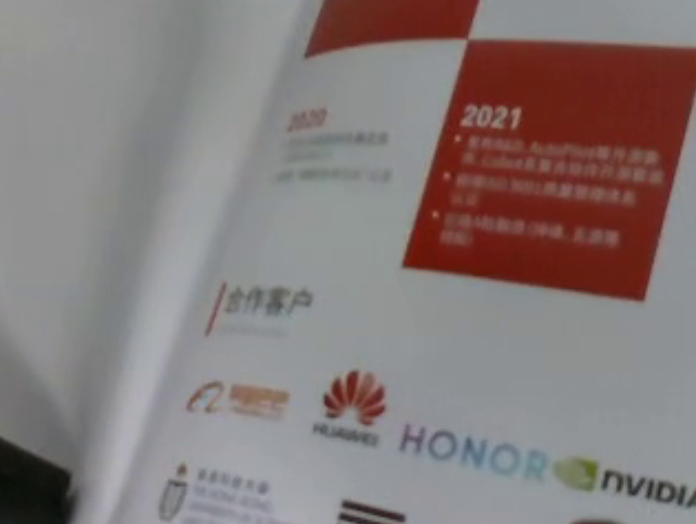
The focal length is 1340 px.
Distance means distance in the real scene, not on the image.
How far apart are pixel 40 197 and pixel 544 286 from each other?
156 mm

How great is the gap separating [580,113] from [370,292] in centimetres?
4.8

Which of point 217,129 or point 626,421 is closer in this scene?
point 626,421

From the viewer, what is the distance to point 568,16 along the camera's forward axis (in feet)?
0.801

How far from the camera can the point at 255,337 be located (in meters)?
0.254

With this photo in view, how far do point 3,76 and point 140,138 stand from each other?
0.074m

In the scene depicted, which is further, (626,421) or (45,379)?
(45,379)

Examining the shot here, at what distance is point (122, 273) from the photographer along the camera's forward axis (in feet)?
0.981

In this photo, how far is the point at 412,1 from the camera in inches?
10.51

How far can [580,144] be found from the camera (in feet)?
0.760

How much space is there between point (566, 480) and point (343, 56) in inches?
4.19

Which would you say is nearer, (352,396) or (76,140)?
(352,396)

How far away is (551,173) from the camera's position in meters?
0.232

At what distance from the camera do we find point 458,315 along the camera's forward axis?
0.753 ft

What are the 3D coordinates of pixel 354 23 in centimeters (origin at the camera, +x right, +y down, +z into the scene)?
(0.1, -4.9, 27.8)

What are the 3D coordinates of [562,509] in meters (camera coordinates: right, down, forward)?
(0.033, 0.038, 0.206)

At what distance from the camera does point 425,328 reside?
23.2 cm

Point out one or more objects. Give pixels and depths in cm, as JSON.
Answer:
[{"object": "page", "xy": [584, 142], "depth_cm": 23.1}]
